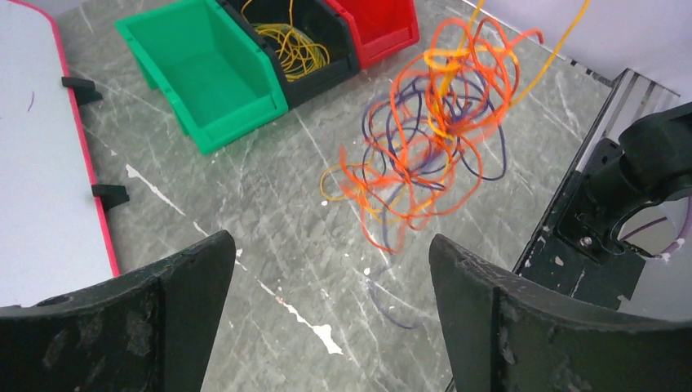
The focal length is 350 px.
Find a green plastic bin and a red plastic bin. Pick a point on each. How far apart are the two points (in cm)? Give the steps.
Green plastic bin: at (202, 61), depth ≈ 49.3 cm
Red plastic bin: at (383, 22), depth ≈ 55.8 cm
Gap across the image ≈ 27.5 cm
Depth gap = 55.8 - 49.3 = 6.5 cm
Straight-line distance = √(gap across the image² + depth gap²) = √(27.5² + 6.5²) = 28.3 cm
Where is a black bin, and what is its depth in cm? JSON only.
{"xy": [318, 20], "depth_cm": 48.7}
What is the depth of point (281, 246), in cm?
39.4
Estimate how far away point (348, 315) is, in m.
0.370
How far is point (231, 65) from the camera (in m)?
0.494
